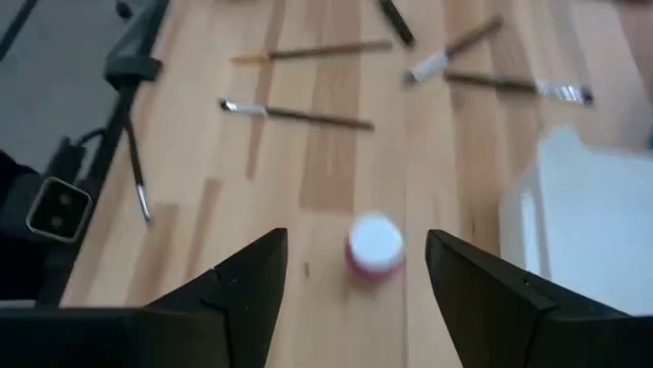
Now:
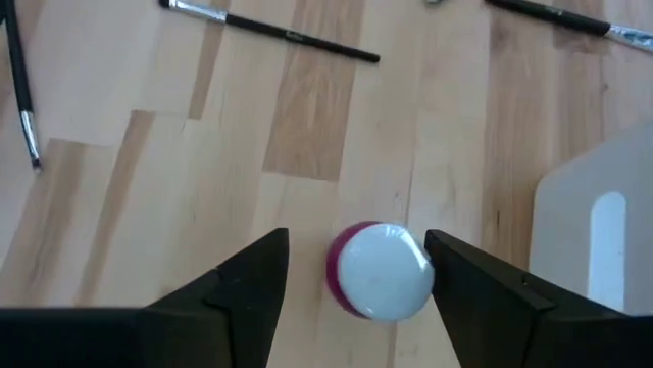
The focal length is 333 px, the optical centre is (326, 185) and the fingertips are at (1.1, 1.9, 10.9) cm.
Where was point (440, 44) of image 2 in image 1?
[416, 111]
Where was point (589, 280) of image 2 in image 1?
[526, 257]
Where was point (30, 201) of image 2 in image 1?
[144, 246]
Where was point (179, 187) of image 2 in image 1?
[241, 227]
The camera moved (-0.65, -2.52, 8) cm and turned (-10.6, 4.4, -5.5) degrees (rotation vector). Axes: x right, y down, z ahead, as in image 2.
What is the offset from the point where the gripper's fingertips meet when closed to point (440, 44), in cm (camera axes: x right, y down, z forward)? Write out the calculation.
In image 1: (416, 111)
Lens distortion: small
With the camera's turn undone = (416, 111) rotated by (10.6, -4.4, 5.5) degrees = (403, 53)
Disparity in x = 403 - 440 = -37 px
Pixels from centre = 403 - 326 = 77 px
Depth = (focal length · move right - pixels from centre · move ahead) / disparity = (333 · (-0.65) - 77 · 8) / (-37) = (-216.45 - 616) / (-37) = -832.45 / (-37) = 22.5 cm
Right of the camera = (x - centre x) · depth / focal length = (440 - 326) · 22.5 / 333 = 7.7 cm
Down from the camera = (y - centre y) · depth / focal length = (44 - 185) · 22.5 / 333 = -9.5 cm
Offset = (right, down, depth) - fingertips = (7.7, -9.5, 22.5) - (1.1, 1.9, 10.9) = (6.6, -11.4, 11.6) cm
Between the fingers? no
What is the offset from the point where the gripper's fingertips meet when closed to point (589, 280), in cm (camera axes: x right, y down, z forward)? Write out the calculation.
In image 1: (526, 257)
Lens distortion: small
With the camera's turn undone = (526, 257) rotated by (10.6, -4.4, 5.5) degrees = (484, 209)
Disparity in x = 484 - 589 = -105 px
Pixels from centre = 484 - 326 = 158 px
Depth = (focal length · move right - pixels from centre · move ahead) / disparity = (333 · (-0.65) - 158 · 8) / (-105) = (-216.45 - 1264) / (-105) = -1480.45 / (-105) = 14.1 cm
Right of the camera ≈ 11.3 cm
Down from the camera ≈ 4.1 cm
Offset = (right, down, depth) - fingertips = (11.3, 4.1, 14.1) - (1.1, 1.9, 10.9) = (10.2, 2.2, 3.2) cm
Between the fingers? no
